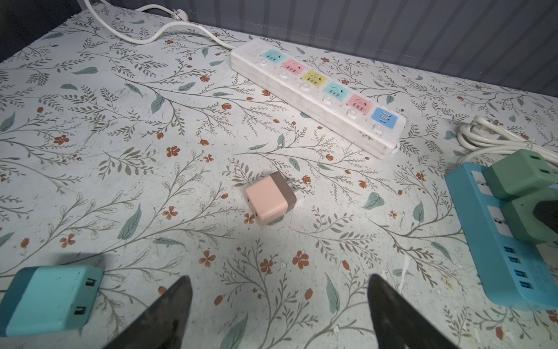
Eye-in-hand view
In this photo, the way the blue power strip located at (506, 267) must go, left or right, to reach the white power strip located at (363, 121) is left.
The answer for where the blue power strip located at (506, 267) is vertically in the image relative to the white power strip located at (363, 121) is down.
